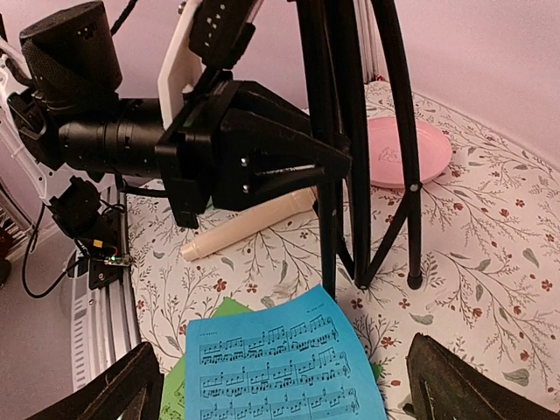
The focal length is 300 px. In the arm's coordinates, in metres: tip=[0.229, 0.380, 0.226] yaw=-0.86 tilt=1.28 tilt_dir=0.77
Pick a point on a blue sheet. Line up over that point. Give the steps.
Blue sheet: pixel (290, 360)
Where the gripper would land: below the picture
Offset right in the picture ≈ -0.040 m
Offset up in the picture ≈ 0.071 m
Picture right, in the arm's axes = (cos(yaw), sin(yaw)) = (cos(-0.86), sin(-0.86)) = (0.652, -0.758)
Picture up, in the arm's axes = (-sin(yaw), cos(yaw)) = (0.758, 0.652)
Move = offset right * picture right + offset up * picture up = -0.040 * (0.652, -0.758) + 0.071 * (0.758, 0.652) = (0.028, 0.077) m
Goal = tip + move = (0.229, 0.380) + (0.028, 0.077) = (0.257, 0.457) m
Length of the move = sqrt(0.028^2 + 0.077^2) = 0.082 m
Lined up already (within 0.02 m)? 0.082 >= 0.02, so no
